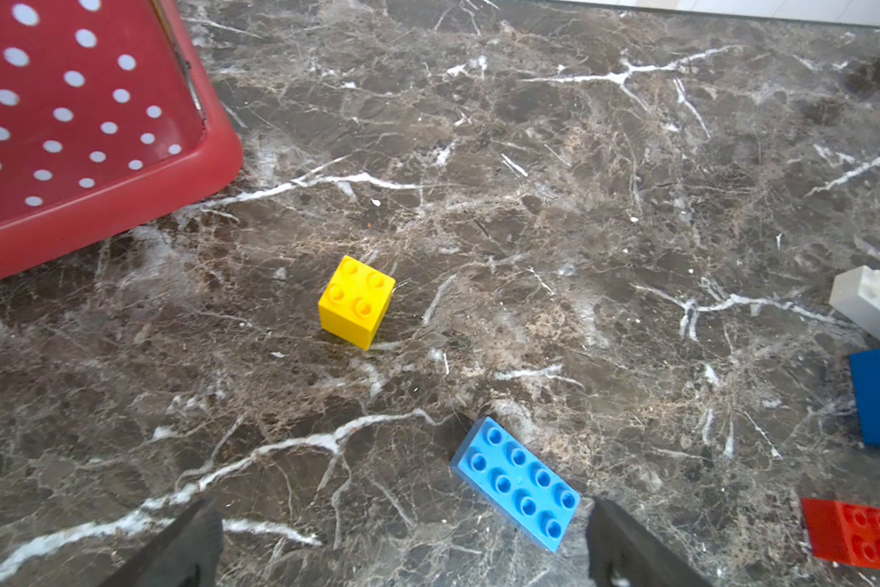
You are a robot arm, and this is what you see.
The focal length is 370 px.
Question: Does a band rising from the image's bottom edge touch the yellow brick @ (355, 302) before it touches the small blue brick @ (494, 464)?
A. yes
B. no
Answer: B

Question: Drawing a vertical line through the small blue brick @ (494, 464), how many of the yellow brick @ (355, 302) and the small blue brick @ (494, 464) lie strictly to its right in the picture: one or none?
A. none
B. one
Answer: A

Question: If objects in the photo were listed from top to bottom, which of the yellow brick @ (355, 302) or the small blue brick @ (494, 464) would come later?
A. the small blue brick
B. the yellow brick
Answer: A

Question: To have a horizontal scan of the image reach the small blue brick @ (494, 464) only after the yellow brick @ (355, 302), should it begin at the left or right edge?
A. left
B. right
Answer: A

